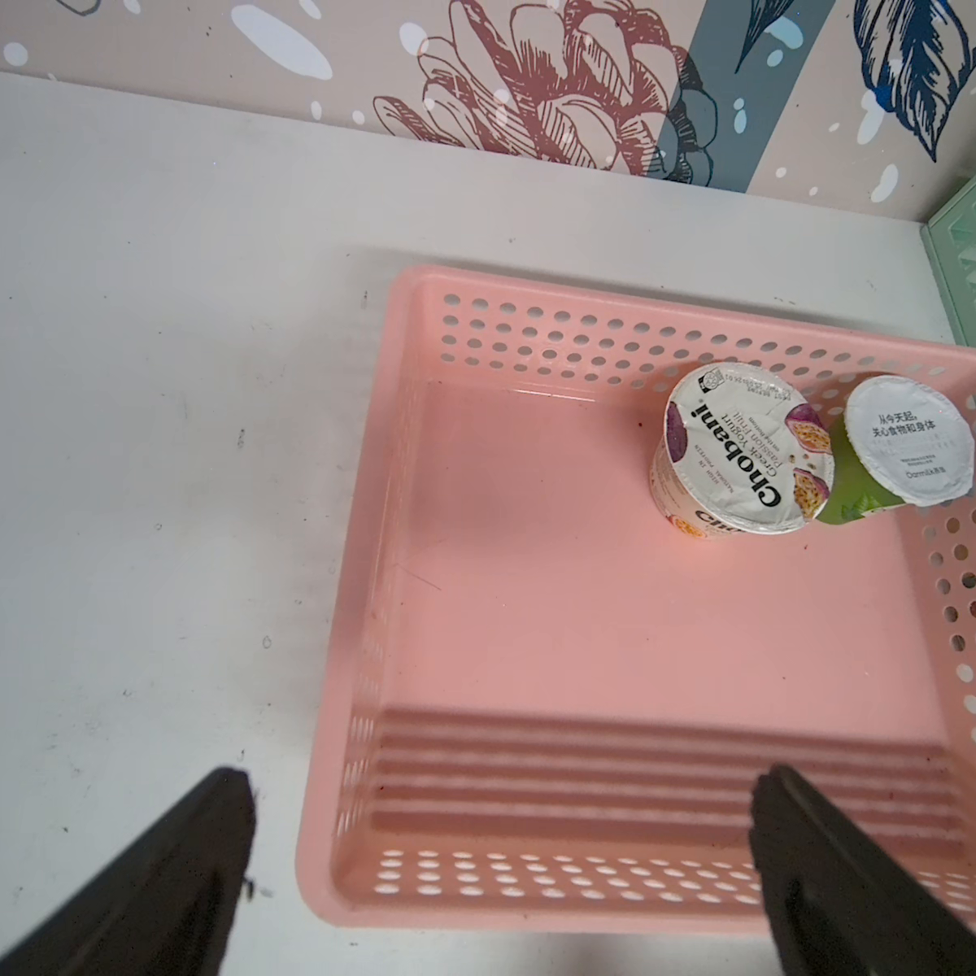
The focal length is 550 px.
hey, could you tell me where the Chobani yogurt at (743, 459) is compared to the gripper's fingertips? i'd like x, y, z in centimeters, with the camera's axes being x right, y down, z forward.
[12.5, -5.9, 19.2]

